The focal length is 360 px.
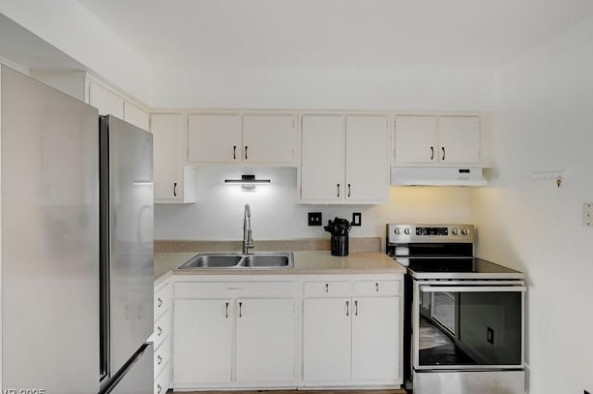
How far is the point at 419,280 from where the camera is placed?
2.44 meters

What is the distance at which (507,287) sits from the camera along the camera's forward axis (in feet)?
7.87

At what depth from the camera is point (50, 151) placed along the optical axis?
0.85 metres

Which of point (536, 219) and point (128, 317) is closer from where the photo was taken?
point (128, 317)

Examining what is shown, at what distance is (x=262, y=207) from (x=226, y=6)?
1.67 meters

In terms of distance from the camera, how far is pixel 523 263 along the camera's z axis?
2.47 meters

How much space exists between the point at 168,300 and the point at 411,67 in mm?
2481

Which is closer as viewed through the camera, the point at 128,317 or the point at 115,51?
the point at 128,317

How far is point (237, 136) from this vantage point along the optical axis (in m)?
2.84

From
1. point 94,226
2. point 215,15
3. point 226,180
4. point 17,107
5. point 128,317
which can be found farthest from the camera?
point 226,180

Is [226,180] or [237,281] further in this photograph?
[226,180]

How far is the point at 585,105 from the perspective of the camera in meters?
1.95

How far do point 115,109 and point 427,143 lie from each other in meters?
2.24

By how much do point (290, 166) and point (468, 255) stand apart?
1700 mm

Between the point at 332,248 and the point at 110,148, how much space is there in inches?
84.9

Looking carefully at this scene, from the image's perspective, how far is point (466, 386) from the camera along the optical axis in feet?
7.92

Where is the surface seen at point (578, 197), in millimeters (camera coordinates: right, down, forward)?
(1548, 5, 1982)

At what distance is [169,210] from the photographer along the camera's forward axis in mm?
3145

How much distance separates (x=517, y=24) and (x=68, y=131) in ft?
7.57

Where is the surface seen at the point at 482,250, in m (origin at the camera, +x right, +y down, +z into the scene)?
(1.56, 0.45, 3.03)

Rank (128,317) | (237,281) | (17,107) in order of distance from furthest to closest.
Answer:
1. (237,281)
2. (128,317)
3. (17,107)

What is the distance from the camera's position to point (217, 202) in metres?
3.16

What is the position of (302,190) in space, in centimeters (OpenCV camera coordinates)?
(5, -5, 286)
